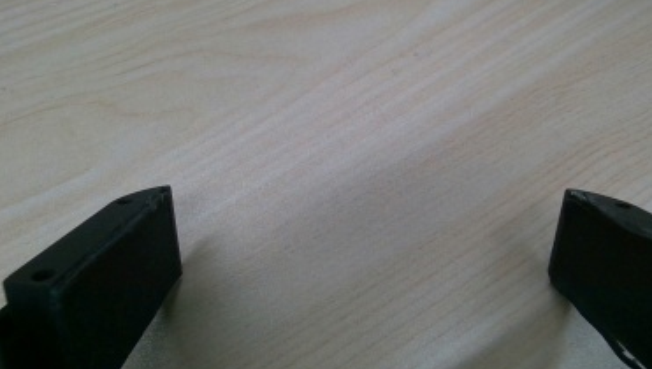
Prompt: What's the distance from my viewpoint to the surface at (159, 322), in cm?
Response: 9

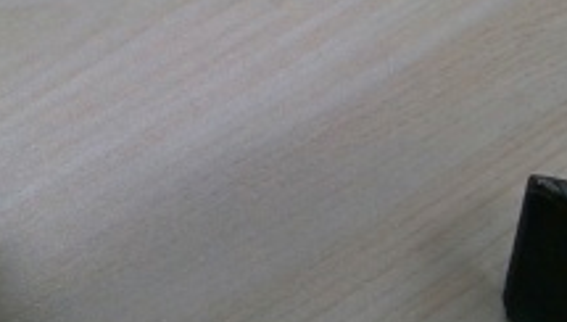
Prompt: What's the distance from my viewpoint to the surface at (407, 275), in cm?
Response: 11

